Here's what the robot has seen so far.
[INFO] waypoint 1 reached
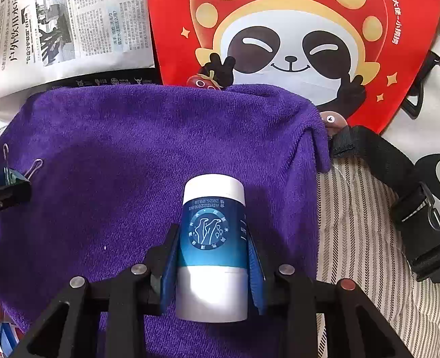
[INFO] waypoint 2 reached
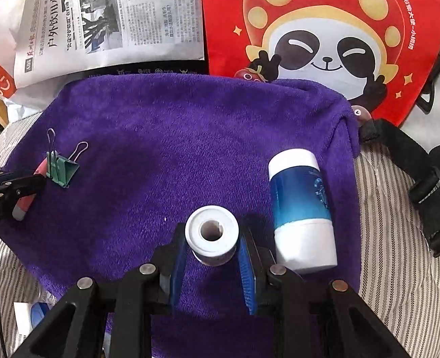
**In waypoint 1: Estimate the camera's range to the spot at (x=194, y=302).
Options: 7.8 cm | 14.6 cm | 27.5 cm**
7.8 cm

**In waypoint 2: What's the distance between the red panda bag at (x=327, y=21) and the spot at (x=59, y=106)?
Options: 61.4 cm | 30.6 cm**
30.6 cm

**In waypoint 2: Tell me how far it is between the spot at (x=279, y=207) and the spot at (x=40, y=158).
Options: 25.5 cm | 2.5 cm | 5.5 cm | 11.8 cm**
25.5 cm

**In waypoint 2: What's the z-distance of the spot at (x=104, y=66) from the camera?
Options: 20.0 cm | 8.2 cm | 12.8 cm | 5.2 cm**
20.0 cm

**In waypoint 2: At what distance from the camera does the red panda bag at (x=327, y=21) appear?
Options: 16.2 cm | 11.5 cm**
11.5 cm

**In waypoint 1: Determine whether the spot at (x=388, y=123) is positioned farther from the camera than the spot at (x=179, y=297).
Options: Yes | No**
Yes

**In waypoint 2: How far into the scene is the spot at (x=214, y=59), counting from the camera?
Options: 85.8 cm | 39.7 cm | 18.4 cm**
18.4 cm

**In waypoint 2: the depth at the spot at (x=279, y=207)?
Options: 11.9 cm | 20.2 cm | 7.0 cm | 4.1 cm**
11.9 cm

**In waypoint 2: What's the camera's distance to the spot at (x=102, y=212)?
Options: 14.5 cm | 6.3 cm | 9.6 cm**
14.5 cm

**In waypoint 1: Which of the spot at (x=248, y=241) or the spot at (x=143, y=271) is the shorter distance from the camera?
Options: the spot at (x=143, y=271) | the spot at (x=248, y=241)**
the spot at (x=143, y=271)

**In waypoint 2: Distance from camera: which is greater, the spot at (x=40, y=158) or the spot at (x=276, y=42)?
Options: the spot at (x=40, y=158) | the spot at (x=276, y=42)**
the spot at (x=40, y=158)

